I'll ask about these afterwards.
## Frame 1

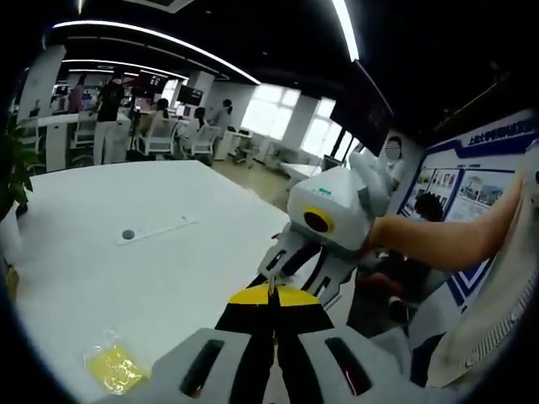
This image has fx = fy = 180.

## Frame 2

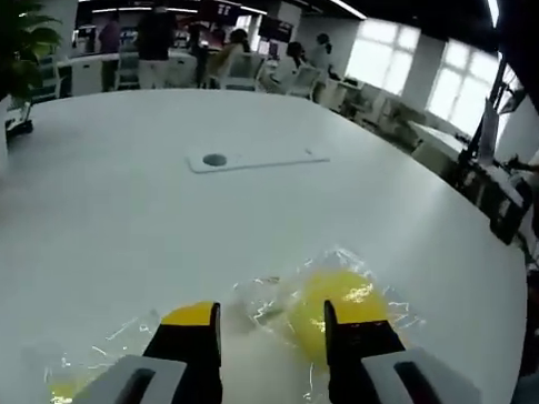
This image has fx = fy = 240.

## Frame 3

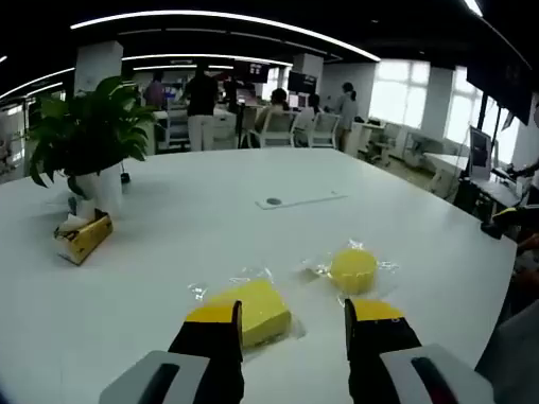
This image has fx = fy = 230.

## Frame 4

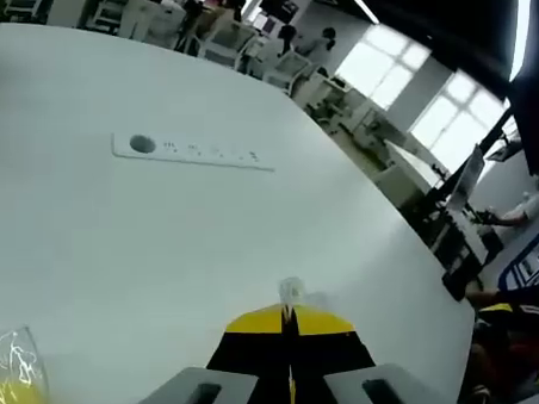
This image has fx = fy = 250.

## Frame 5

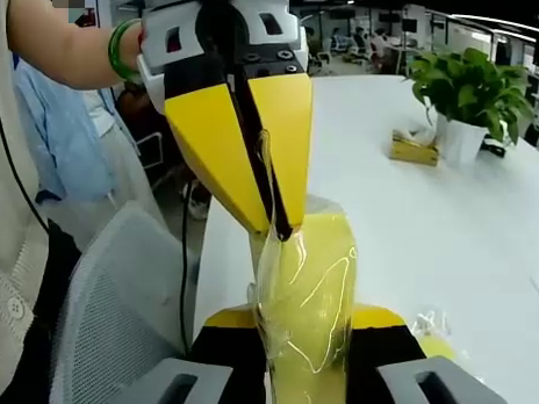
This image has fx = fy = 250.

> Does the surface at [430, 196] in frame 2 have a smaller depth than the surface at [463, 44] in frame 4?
Yep.
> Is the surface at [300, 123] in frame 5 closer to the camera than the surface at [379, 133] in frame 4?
Yep.
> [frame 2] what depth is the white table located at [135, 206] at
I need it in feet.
About 0.8 feet.
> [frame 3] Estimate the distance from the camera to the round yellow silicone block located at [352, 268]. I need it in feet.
About 1.1 feet.
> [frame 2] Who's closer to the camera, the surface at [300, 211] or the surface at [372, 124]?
The surface at [300, 211].
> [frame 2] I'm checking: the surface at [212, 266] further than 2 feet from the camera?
Nope.
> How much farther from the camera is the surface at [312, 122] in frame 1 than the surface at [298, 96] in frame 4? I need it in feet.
2.6 feet.
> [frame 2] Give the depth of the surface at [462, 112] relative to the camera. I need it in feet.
About 10.2 feet.
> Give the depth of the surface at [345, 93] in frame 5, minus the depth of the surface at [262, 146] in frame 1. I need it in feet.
-12.8 feet.
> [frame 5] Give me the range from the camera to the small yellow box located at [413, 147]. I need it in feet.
About 1.7 feet.
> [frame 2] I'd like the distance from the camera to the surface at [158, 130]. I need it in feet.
About 1.5 feet.
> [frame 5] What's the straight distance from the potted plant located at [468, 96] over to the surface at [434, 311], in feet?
About 1.4 feet.
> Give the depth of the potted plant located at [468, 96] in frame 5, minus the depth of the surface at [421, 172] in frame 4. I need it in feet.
-5.4 feet.
